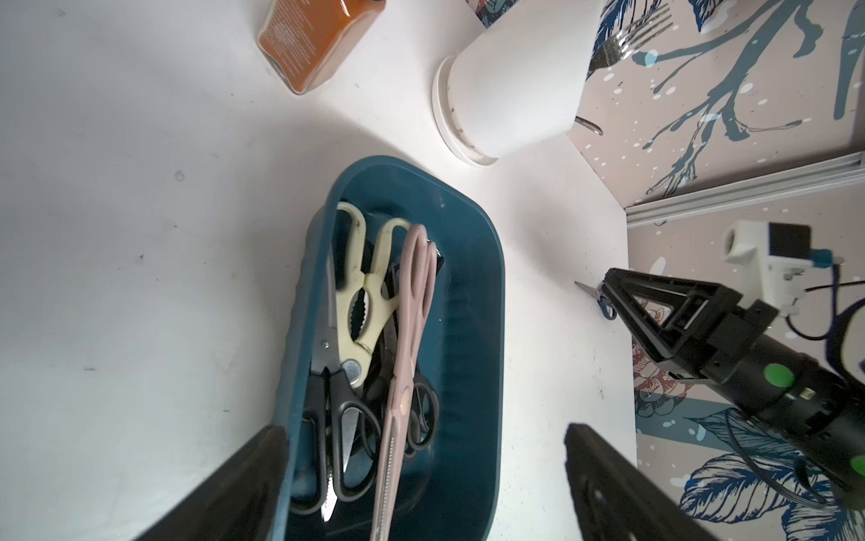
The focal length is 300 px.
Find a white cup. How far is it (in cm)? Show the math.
Pixel: (510, 84)
Opposite edges: (489, 27), (569, 128)
Apparent size = √((569 − 489)² + (128 − 27)²) = 129 px
True size ≈ 11.3 cm
Distance = focal length × true size / apparent size = 300 × 11.3 / 129 = 26.3 cm
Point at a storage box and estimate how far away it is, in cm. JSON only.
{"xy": [472, 328], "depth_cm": 27.2}
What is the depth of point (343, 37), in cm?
18.0
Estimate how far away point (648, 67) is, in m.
0.52
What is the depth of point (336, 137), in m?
0.25
